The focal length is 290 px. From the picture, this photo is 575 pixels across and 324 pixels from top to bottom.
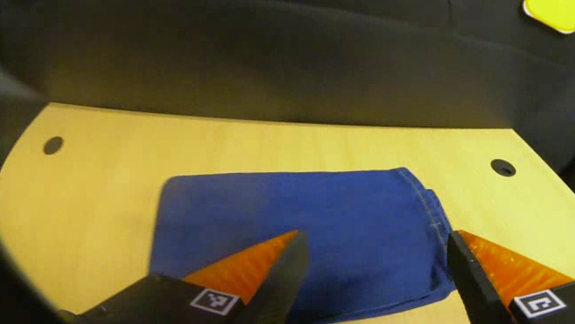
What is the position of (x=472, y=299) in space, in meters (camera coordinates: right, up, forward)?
(0.069, -0.073, 0.090)

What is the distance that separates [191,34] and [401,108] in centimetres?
35.7

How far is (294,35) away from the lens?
12.43 inches

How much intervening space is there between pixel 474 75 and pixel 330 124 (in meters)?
0.268

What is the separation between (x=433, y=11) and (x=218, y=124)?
0.411 m

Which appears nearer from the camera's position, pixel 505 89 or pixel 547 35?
pixel 547 35

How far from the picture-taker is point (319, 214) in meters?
0.348

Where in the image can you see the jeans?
(312,242)

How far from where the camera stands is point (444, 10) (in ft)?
0.869

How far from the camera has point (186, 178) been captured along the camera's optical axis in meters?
0.400

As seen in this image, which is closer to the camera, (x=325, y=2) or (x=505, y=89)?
(x=325, y=2)

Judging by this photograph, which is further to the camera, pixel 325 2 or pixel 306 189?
pixel 306 189

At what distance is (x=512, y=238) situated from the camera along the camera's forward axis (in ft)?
1.069

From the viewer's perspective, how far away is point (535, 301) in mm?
56

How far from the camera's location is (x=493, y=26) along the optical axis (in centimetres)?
27.4

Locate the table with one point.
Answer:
[100, 193]

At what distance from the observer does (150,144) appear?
0.463 metres

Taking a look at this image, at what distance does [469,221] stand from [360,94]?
0.287 meters

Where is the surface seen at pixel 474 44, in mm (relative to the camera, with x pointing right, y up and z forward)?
(262, 189, 306)
